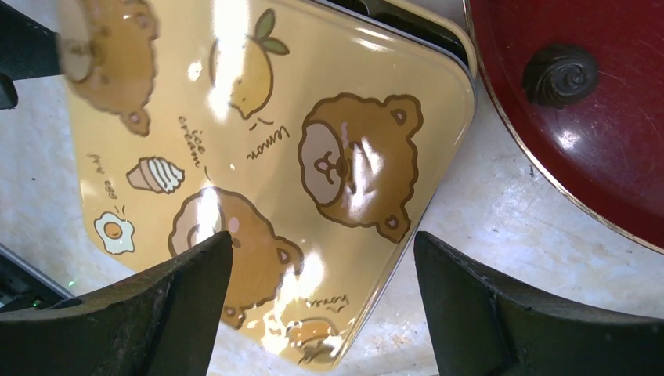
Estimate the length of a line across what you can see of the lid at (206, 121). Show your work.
Real span: about 18.5 cm
Edges: (59, 44), (413, 230)
Span in the image = sqrt((413 - 59)^2 + (230 - 44)^2) = 400 px
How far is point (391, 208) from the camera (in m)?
0.138
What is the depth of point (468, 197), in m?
0.196
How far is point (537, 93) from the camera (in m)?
0.156
